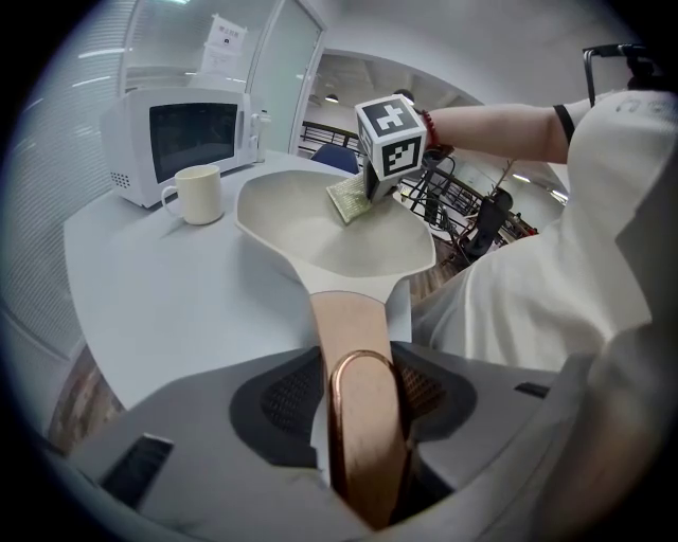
The depth of the spot at pixel (413, 218) is 0.293 m.
Of the spot at pixel (262, 348) and the spot at pixel (345, 387), the camera is closer to the spot at pixel (345, 387).
Relative to the camera, the spot at pixel (233, 150) sits at a depth of 0.370 m.
Comparing the spot at pixel (314, 230) and the spot at pixel (236, 273), the more distant object is the spot at pixel (314, 230).
Measured from the camera, the spot at pixel (266, 265) is 0.221 m away.
